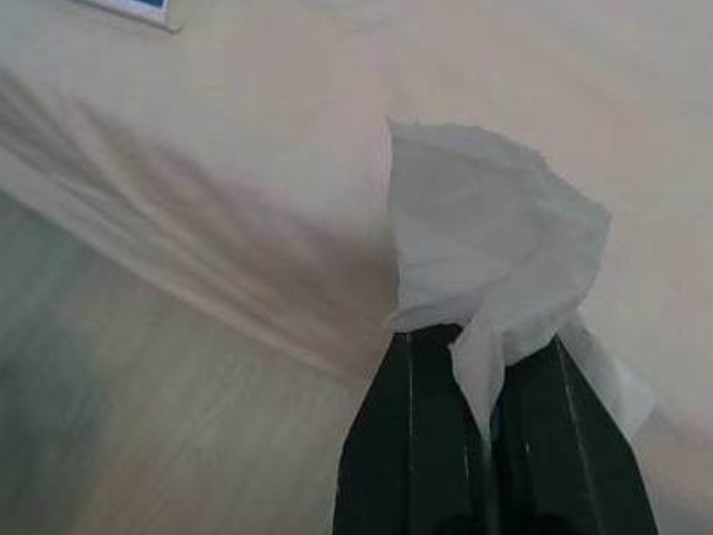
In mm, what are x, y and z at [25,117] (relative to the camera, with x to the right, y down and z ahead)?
(-141, -65, 307)

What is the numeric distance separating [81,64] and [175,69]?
0.042m

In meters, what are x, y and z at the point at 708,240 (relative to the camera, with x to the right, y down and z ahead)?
(0.094, -0.007, 0.186)

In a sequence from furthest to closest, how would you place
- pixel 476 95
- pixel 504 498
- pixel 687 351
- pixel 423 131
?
pixel 476 95 > pixel 687 351 > pixel 423 131 > pixel 504 498

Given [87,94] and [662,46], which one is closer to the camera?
[662,46]

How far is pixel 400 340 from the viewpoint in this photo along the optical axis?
0.286ft

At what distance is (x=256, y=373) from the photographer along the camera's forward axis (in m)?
0.728

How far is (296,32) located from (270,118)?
0.036 m

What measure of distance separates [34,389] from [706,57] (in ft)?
2.692

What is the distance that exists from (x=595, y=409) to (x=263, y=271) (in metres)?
0.209

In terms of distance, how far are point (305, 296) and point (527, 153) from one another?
181mm

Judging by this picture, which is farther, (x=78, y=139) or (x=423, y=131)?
(x=78, y=139)

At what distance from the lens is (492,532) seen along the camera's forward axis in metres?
0.074

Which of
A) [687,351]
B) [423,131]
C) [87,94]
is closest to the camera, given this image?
[423,131]

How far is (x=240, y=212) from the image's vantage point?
25.3cm

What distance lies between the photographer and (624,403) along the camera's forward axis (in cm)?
10.8

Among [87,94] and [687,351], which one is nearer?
[687,351]

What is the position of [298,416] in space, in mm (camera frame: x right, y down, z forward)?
(-54, 139, 695)

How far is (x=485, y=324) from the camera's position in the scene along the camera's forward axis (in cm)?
7.9

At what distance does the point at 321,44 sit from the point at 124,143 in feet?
0.279

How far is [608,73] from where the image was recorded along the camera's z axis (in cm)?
21.2

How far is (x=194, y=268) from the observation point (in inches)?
13.27

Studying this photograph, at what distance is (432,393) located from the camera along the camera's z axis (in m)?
0.079
